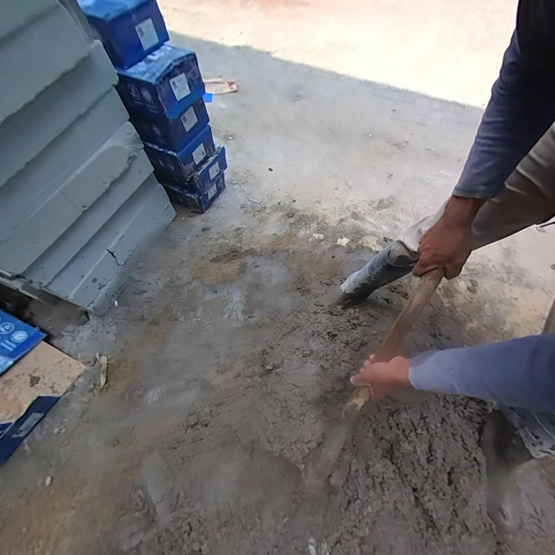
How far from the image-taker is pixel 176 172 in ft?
3.471

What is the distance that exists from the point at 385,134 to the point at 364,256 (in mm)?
933

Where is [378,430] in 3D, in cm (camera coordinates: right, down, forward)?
(29.3, 44.0, 72.4)

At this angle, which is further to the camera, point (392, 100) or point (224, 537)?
point (392, 100)

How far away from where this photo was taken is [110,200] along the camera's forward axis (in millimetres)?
887

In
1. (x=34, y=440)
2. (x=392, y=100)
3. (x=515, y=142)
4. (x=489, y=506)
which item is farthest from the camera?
(x=392, y=100)

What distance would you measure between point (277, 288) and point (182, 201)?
67.4 cm

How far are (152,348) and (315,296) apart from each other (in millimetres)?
677

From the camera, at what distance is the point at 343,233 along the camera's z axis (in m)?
1.222

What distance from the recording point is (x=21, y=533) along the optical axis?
701mm

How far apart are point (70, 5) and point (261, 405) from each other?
1.124 metres

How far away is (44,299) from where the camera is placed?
39.53 inches

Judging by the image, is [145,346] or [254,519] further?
[145,346]

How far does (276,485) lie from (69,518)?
0.609 meters

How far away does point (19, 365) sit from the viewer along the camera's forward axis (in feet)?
2.984

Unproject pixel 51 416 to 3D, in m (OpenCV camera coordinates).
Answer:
(-0.774, 0.477, 0.859)

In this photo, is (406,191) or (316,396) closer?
(316,396)

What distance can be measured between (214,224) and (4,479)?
3.740 ft

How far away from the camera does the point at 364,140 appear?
1.564m

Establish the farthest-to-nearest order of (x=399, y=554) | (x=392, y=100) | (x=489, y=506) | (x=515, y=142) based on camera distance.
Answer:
(x=392, y=100) → (x=489, y=506) → (x=399, y=554) → (x=515, y=142)

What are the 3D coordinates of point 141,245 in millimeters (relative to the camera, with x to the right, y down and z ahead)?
(-605, -144, 1120)

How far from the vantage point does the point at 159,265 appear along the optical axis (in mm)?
1152

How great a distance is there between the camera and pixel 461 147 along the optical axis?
59.27 inches
